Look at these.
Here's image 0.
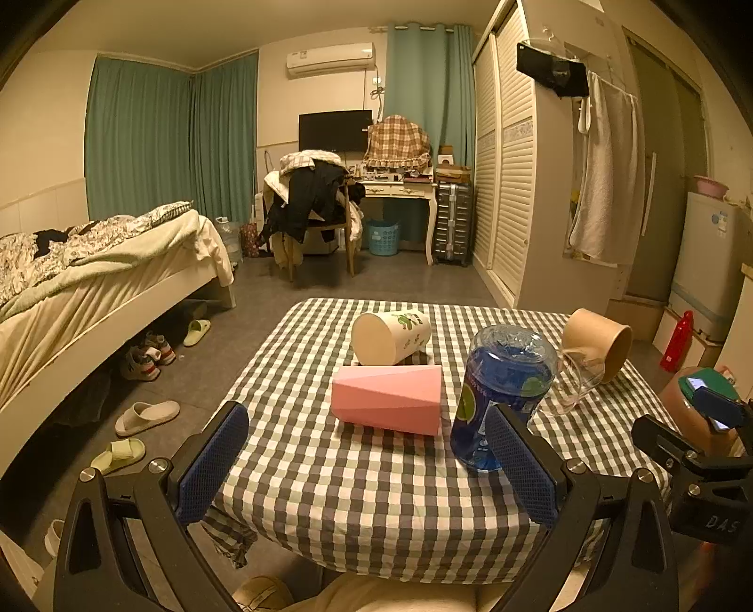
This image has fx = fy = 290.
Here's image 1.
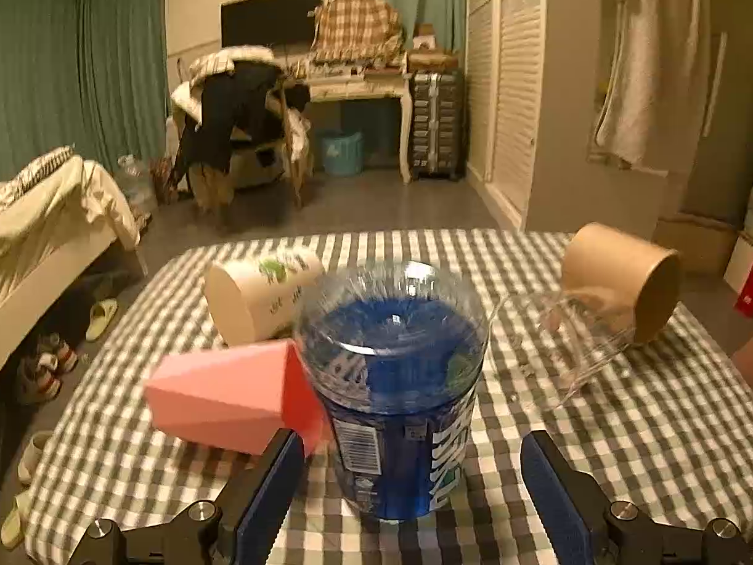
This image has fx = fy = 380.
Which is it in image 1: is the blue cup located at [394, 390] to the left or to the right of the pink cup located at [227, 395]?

right

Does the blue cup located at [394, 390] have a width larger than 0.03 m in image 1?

Yes.

